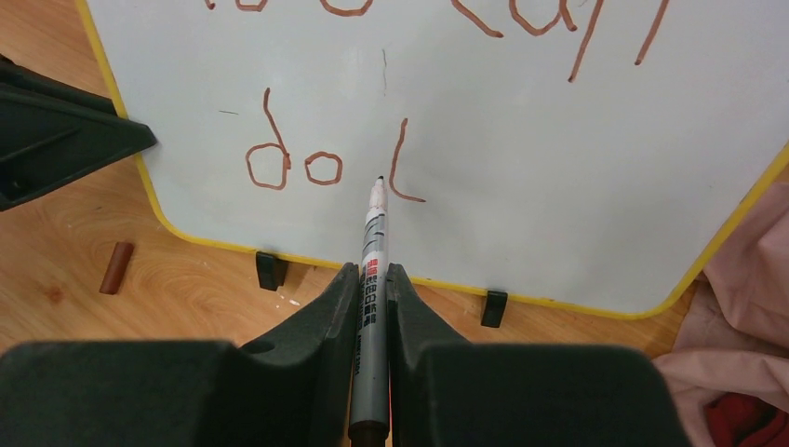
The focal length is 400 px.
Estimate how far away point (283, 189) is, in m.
0.249
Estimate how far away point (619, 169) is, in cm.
20.1
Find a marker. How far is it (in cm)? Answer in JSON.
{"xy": [368, 428], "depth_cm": 8.5}
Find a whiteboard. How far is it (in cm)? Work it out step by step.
Position in the image: (584, 158)
Endpoints: (143, 157), (776, 157)
Span in pixels = 776 - 143 = 633 px
Physical span ≈ 34.3 cm
Distance = focal length × physical span / span in pixels = 400 × 34.3 / 633 = 21.7 cm
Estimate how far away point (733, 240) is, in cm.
24.6
